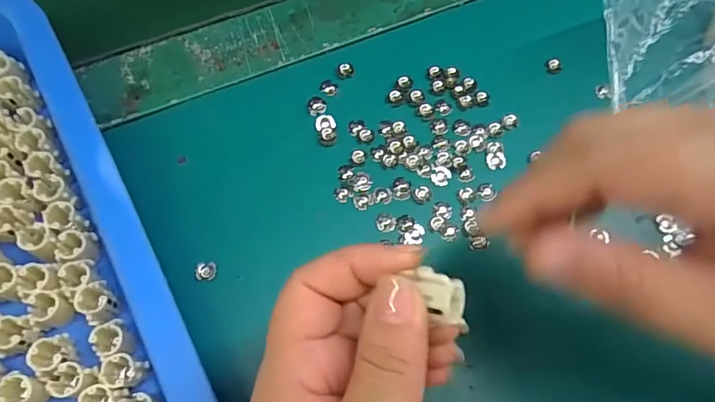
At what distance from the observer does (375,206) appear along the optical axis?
26.9 cm

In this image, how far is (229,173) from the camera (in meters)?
0.274

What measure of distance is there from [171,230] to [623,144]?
0.214 metres

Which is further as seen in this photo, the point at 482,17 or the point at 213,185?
the point at 482,17

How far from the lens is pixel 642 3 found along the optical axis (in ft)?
0.849

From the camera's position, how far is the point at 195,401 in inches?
7.78

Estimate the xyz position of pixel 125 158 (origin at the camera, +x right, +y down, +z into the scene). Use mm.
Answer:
(-129, -24, 273)

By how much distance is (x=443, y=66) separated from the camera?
0.993 ft

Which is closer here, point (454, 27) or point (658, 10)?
point (658, 10)

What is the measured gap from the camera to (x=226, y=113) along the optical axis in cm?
28.7

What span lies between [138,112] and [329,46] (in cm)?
12.1

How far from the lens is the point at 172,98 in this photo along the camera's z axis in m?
0.291

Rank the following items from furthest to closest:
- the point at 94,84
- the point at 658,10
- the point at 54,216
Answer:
the point at 94,84
the point at 658,10
the point at 54,216

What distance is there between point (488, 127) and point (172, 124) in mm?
184

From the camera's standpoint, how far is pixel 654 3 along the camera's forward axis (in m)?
0.261

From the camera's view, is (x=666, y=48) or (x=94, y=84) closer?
(x=666, y=48)

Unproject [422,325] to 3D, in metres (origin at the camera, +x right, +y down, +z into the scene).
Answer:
(0.020, 0.038, 0.150)

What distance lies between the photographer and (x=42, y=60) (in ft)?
0.826

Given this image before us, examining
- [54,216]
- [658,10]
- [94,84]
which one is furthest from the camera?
[94,84]

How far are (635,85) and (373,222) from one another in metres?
0.155

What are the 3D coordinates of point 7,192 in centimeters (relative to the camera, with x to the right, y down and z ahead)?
(-17.1, -0.4, 24.0)

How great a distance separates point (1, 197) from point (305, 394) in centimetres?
19.2

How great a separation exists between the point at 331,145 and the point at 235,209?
0.212 feet
